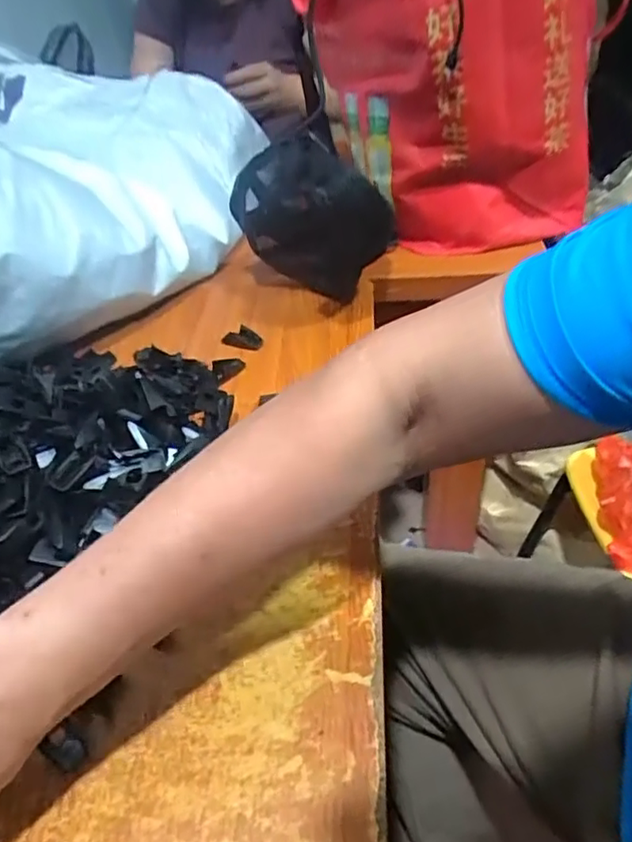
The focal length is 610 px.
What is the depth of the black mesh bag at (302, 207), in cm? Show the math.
Edges: (247, 163), (372, 263)
Physical span ≈ 15.8 cm
Span in the image = sqrt((372 - 247)^2 + (263 - 163)^2) = 160 px
Distance from the camera = focal length * physical span / span in the image = 610 * 15.8 / 160 = 60.2 cm
